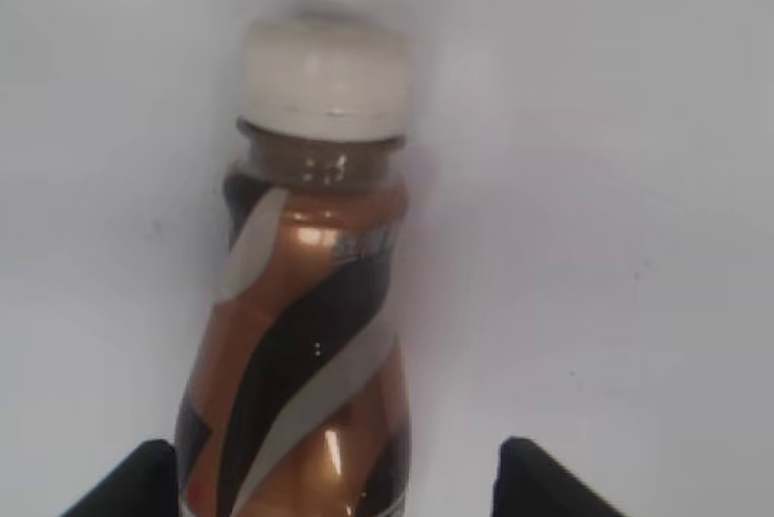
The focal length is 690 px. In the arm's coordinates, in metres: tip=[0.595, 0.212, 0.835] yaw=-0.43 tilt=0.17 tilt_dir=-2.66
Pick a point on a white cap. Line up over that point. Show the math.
White cap: pixel (326, 71)
Spot straight below the gripper: (345, 413)
Gap right in the image ≈ -0.006 m
Gap up in the image ≈ 0.064 m
Image right, in the arm's axes = (cos(yaw), sin(yaw)) = (cos(-0.43), sin(-0.43)) = (0.909, -0.417)
Image up, in the arm's axes = (-sin(yaw), cos(yaw)) = (0.417, 0.909)
Move = gap right × image right + gap up × image up = -0.006 × (0.909, -0.417) + 0.064 × (0.417, 0.909) = (0.021, 0.061) m
New position = tip + move = (0.595, 0.212) + (0.021, 0.061) = (0.616, 0.273) m
Length of the move = √(0.021² + 0.061²) = 0.065 m
Already lined up (within 0.02 m)? 0.065 ≥ 0.02, so no
